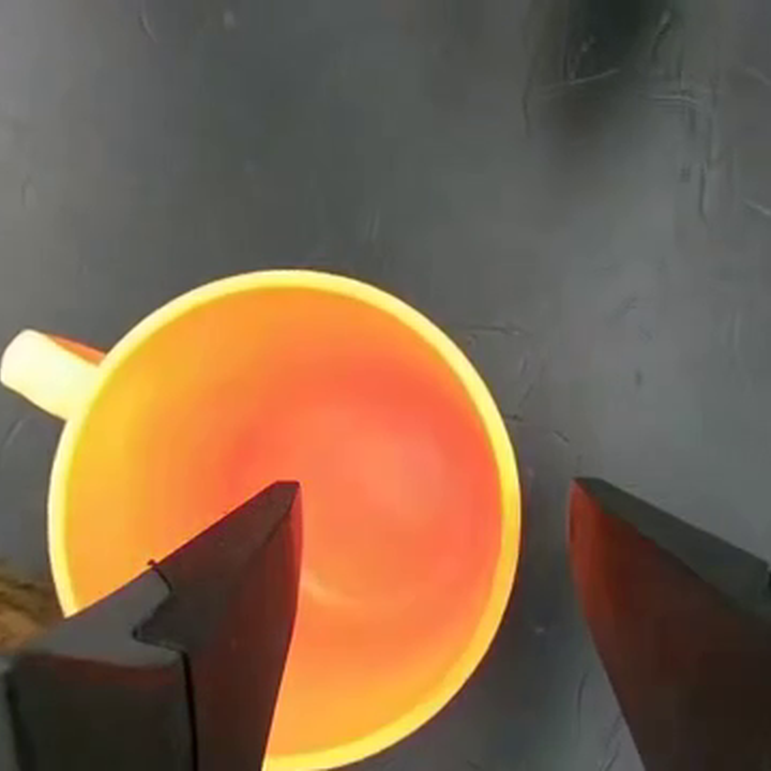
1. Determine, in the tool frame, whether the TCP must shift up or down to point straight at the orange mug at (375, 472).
Down
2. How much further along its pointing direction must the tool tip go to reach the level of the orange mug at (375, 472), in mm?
81 millimetres
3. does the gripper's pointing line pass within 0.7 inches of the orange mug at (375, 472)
No
